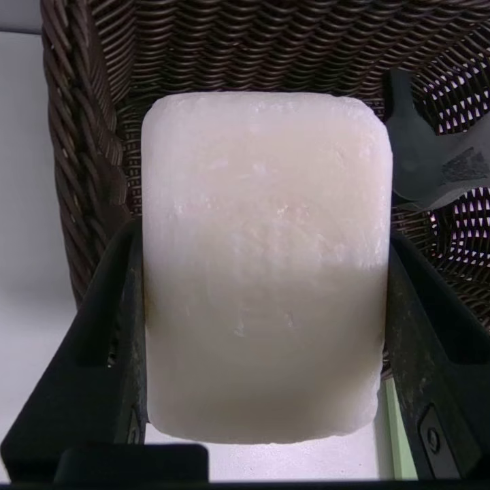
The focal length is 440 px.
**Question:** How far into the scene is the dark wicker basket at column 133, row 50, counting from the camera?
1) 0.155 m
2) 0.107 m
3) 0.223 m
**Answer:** 3) 0.223 m

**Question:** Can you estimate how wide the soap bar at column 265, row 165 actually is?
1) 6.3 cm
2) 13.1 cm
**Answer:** 1) 6.3 cm

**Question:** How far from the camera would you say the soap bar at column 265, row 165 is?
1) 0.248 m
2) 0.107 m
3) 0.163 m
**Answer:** 2) 0.107 m

